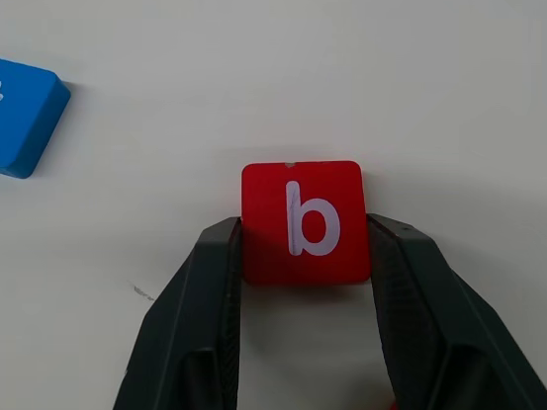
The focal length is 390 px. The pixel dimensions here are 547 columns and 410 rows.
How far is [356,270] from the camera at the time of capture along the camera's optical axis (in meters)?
0.093

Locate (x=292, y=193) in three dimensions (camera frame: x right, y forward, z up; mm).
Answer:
(5, 97, 3)

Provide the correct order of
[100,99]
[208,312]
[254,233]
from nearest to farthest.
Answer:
[208,312] < [254,233] < [100,99]

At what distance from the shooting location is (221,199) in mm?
116

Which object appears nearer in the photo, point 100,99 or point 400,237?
point 400,237

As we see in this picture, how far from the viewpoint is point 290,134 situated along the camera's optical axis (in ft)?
0.399

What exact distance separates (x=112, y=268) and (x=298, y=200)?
56mm

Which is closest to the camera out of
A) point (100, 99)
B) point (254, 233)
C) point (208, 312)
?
point (208, 312)

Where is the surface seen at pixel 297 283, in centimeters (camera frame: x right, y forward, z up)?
(0.6, 9.2, -1.8)

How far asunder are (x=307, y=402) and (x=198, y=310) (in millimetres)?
48

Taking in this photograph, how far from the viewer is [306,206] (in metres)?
0.096

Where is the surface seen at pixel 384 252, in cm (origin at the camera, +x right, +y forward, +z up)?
(2.4, 8.4, -1.0)

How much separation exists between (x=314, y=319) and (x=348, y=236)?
1.06 inches

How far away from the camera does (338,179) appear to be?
99 mm

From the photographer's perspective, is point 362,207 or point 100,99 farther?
point 100,99

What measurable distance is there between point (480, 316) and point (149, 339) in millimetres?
54

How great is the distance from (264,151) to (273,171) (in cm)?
2.3

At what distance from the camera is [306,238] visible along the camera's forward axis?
0.094 meters

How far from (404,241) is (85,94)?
0.349ft

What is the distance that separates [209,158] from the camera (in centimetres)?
11.8

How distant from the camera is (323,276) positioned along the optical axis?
0.093 m

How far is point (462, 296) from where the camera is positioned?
67 mm
